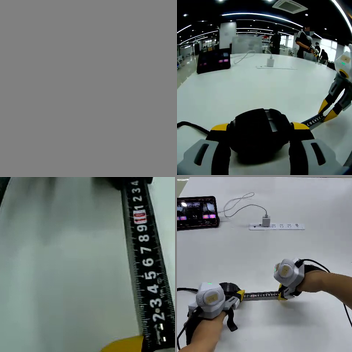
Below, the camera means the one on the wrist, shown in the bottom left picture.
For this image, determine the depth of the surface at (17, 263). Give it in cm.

~20.4 cm.

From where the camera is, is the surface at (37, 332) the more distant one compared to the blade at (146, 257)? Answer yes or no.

Yes.

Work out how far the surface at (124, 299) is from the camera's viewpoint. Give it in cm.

~14.4 cm.

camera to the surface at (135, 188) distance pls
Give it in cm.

~14.9 cm.

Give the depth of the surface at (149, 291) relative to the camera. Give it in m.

~0.112 m.

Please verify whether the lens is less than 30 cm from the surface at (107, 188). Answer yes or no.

Yes.

